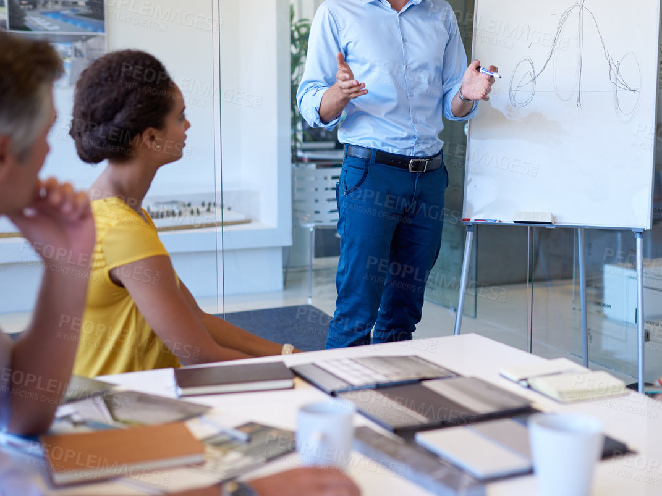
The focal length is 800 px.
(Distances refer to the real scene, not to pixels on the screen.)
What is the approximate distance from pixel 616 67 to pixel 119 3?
2311 millimetres

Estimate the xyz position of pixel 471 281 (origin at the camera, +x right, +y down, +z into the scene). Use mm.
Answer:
(864, 208, 4888)

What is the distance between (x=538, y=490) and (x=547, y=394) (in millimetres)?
378

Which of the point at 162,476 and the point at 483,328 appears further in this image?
the point at 483,328

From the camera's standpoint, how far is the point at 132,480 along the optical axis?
103 cm

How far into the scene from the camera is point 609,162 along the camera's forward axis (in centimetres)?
300

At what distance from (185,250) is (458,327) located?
1.54 meters

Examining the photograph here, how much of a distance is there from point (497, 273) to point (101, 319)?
3.52 meters

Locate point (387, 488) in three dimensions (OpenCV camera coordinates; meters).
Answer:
(0.07, 0.30, 1.01)

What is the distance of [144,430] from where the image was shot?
1.16m

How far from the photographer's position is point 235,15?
13.5ft

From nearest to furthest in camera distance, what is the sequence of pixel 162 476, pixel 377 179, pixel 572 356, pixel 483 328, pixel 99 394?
pixel 162 476 < pixel 99 394 < pixel 377 179 < pixel 572 356 < pixel 483 328

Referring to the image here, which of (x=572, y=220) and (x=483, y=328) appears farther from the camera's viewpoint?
(x=483, y=328)

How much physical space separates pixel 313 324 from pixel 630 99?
7.16 feet

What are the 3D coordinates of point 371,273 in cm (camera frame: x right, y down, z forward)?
(15, 9, 287)

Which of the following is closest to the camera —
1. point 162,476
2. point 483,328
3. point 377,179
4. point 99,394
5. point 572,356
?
point 162,476

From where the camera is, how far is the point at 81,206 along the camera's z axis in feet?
3.96

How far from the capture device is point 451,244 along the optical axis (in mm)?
5129

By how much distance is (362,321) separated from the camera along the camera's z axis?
2889mm

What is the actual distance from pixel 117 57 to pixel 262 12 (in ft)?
9.05

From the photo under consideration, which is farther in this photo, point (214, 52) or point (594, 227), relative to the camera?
point (214, 52)

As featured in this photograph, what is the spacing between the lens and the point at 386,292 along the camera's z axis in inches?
115

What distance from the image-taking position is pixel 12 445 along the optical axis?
116 centimetres
